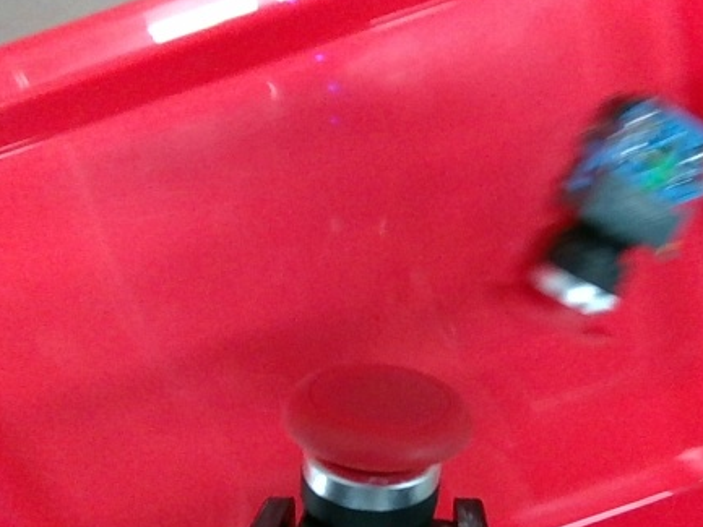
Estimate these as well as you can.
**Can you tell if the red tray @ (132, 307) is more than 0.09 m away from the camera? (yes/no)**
yes

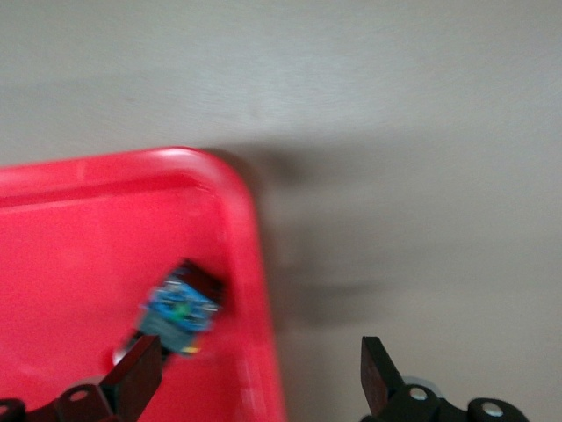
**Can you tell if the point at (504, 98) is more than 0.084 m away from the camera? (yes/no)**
yes

